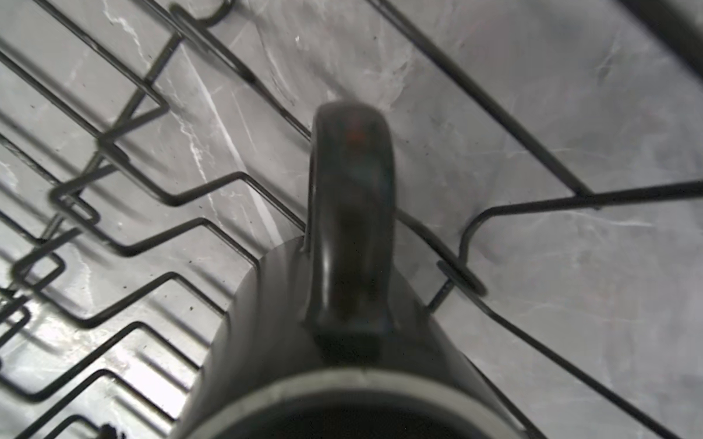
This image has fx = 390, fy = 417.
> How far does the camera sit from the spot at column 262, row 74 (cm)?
around 17.2 cm
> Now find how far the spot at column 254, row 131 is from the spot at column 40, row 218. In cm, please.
around 10.7 cm
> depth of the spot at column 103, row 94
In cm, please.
around 16.4 cm
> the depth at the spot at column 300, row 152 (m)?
around 0.178 m
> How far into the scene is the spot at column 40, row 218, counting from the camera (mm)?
around 167 mm
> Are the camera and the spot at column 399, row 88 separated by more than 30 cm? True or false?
false
